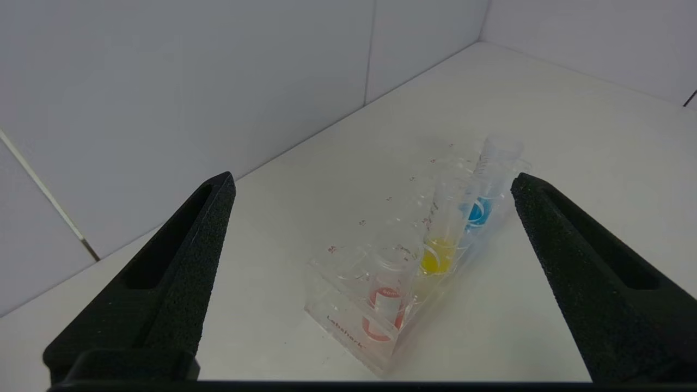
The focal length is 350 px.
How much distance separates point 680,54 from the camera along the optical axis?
0.554 metres

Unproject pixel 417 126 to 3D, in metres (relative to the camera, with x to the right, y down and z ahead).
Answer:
(0.108, -0.099, 0.518)

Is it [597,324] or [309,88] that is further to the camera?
[309,88]

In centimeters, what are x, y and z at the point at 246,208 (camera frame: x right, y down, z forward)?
(-10.8, 1.7, 38.6)

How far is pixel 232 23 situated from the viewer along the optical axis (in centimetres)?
31.5

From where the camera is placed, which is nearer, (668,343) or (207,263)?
(668,343)

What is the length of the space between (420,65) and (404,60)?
5.9 cm

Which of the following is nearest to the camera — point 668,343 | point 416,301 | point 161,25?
point 668,343

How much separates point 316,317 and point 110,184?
212 mm

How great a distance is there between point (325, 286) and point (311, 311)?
0.158ft

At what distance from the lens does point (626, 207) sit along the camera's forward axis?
0.419 meters

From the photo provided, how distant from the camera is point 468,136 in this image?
0.505m

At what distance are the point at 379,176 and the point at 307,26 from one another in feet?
0.624

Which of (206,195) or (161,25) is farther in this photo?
(161,25)

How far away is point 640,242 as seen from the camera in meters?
0.383

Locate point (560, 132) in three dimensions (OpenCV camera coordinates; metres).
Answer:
(0.324, -0.092, 0.525)

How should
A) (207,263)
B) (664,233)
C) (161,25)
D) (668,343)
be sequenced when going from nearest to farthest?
(668,343)
(207,263)
(161,25)
(664,233)

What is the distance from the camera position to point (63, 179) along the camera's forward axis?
27.3 centimetres

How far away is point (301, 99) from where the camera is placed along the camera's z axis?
437 mm

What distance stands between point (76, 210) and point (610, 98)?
2.543 feet

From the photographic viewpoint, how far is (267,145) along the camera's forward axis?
1.412 feet

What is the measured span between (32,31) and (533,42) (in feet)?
2.481

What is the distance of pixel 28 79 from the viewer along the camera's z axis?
0.742 ft
